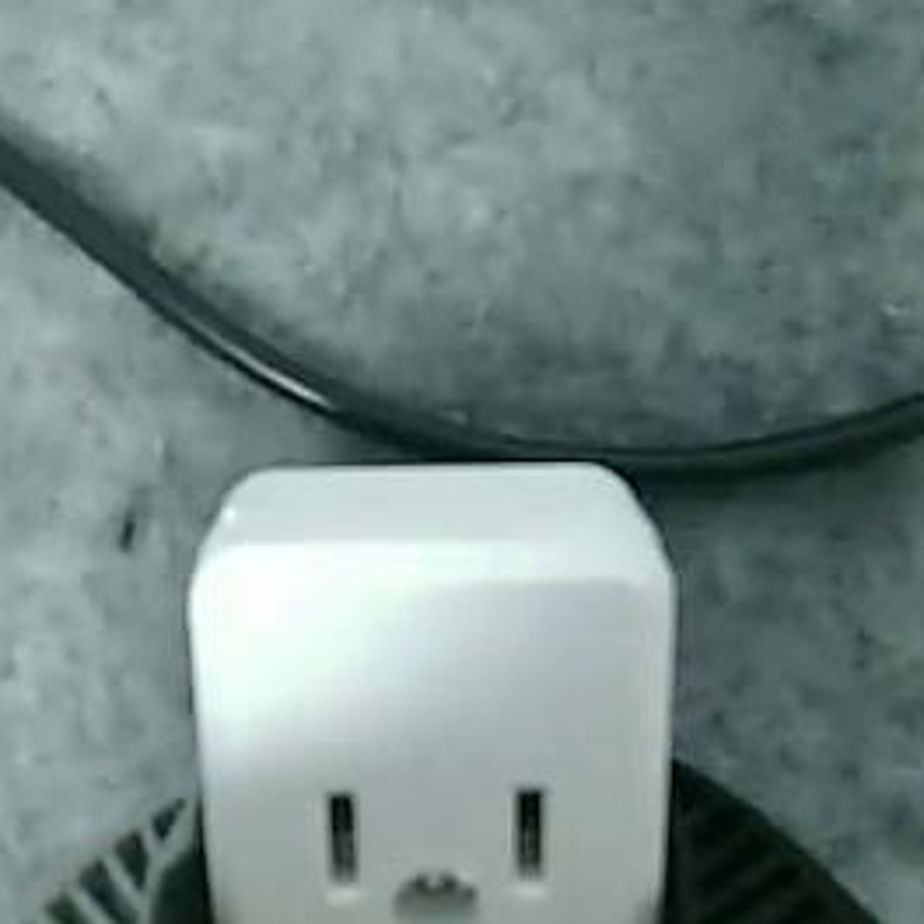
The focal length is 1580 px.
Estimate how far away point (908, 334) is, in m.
0.14
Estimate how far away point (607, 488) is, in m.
0.11
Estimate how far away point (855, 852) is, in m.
0.14
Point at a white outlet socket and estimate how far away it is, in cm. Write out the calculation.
Location: (432, 733)
Edge pixels: (204, 827), (666, 827)
Span in the image = 666 - 204 = 462 px
Physical span ≈ 3.1 cm
Distance from the camera = focal length * physical span / span in the image = 1580 * 3.1 / 462 = 10.6 cm
